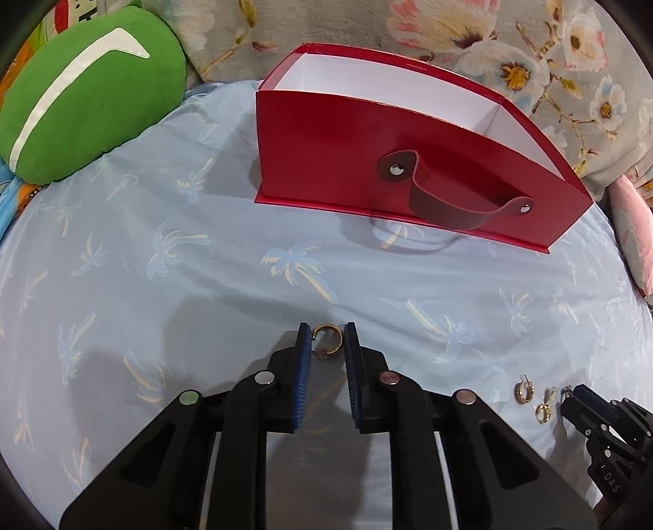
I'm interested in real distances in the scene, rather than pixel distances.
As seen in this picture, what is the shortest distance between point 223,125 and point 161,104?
0.503 ft

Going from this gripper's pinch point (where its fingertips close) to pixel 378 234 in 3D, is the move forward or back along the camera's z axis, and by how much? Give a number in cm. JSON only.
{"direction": "forward", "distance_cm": 5.4}

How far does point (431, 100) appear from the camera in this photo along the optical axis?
0.992ft

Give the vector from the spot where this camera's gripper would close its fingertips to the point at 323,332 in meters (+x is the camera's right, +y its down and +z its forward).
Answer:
(-0.001, 0.002, 0.003)

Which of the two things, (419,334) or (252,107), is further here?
(252,107)

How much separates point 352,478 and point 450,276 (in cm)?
14.8

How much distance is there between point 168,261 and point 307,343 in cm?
10.9

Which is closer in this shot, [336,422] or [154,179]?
[336,422]

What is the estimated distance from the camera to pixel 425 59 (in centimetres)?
29.4

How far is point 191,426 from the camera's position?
0.053 meters

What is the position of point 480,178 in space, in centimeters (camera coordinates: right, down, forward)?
(11.4, -6.4, 15.3)

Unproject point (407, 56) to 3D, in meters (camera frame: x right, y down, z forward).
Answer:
(0.136, -0.349, 0.296)

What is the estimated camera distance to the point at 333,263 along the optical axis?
162mm

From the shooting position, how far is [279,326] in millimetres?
130

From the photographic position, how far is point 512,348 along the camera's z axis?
137mm

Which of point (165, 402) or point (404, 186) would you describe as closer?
point (165, 402)

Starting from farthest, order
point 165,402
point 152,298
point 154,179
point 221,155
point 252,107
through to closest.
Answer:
1. point 252,107
2. point 221,155
3. point 154,179
4. point 152,298
5. point 165,402

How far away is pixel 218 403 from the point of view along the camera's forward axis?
71 millimetres

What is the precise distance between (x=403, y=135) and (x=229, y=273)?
13.7 centimetres

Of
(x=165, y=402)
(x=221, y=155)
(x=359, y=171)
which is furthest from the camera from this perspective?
(x=221, y=155)

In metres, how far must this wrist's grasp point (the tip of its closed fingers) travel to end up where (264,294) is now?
0.040

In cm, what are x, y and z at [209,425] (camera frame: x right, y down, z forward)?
(-3.8, 5.3, 6.3)

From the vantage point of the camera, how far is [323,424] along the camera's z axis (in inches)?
4.02

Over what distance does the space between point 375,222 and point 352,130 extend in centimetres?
7.7

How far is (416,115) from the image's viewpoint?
0.403 ft

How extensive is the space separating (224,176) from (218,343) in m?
0.151

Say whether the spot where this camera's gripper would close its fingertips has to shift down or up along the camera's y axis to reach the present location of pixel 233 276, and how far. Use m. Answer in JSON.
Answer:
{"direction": "up", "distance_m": 0.027}
